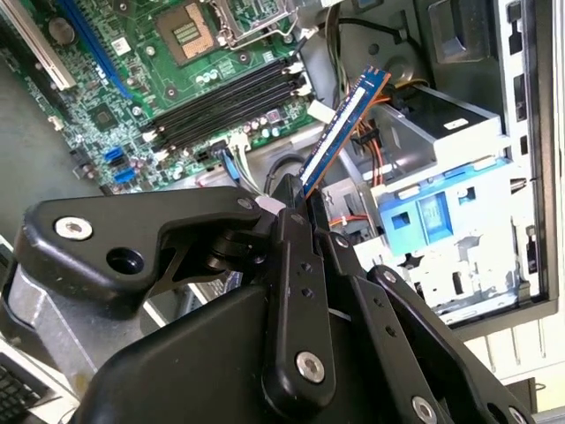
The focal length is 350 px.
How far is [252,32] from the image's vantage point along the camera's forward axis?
0.953 ft

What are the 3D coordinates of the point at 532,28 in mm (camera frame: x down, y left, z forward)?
(-93, -128, 176)

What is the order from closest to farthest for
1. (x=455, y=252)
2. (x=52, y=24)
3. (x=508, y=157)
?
(x=508, y=157), (x=455, y=252), (x=52, y=24)

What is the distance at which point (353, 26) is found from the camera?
0.314m

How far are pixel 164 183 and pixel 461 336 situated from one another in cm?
31.1

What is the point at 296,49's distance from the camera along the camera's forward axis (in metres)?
0.303

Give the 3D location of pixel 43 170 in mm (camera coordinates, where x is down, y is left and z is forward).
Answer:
(-36, 210, 306)

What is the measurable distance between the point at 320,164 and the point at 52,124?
311mm

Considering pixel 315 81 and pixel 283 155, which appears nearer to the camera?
pixel 315 81

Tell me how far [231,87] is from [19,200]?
197mm

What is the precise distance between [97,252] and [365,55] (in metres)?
0.324

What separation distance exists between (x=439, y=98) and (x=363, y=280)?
221 mm

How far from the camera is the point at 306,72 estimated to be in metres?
0.328

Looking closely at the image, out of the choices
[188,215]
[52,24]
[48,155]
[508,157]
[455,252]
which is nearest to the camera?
[188,215]

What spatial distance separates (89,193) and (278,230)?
30.8cm

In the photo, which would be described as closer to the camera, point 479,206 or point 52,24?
point 479,206

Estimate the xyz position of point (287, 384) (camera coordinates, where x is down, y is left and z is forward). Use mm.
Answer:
(29, -1, 59)

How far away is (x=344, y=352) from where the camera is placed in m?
0.080

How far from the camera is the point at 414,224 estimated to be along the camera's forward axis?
22.7 cm

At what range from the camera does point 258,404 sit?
0.197 feet

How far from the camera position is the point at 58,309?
6.4 centimetres

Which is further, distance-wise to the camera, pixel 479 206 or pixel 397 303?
pixel 479 206

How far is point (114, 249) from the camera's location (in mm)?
69
